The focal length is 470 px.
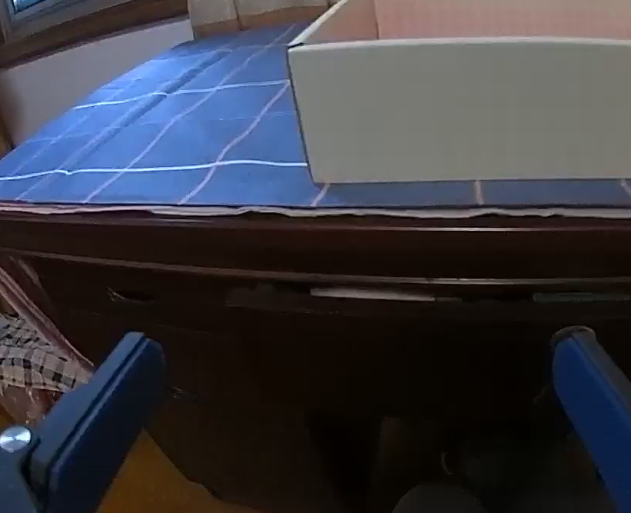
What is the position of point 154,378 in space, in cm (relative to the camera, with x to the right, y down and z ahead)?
(-3.9, 3.0, 10.8)

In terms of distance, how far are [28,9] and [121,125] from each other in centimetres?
92.3

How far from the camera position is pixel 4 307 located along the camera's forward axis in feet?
4.09

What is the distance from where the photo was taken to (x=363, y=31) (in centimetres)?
38.9

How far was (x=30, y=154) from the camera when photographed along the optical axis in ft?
1.47

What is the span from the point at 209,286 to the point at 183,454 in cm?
44.1

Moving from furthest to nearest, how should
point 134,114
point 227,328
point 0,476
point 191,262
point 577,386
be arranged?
point 134,114, point 227,328, point 191,262, point 577,386, point 0,476

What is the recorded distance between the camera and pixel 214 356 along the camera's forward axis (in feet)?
1.47

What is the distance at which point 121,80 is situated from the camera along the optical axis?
622 millimetres

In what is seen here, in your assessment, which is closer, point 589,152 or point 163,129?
point 589,152

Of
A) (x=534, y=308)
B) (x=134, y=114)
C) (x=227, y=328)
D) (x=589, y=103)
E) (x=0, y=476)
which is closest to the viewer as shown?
(x=0, y=476)

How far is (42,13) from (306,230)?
45.23 inches

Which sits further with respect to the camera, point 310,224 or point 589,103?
point 310,224

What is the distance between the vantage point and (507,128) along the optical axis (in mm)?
227

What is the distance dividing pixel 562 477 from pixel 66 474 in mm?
529

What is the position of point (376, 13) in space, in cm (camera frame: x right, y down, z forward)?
(6.1, -25.5, 44.6)

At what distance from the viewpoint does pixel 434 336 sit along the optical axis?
0.29 metres

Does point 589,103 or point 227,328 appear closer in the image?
point 589,103

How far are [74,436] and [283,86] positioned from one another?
0.42m

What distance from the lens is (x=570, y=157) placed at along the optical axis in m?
0.23

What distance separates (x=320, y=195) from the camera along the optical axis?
27.0 centimetres

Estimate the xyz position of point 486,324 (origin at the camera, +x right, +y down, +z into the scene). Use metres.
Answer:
(0.101, 0.043, 0.267)

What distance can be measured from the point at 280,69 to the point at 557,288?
15.15 inches
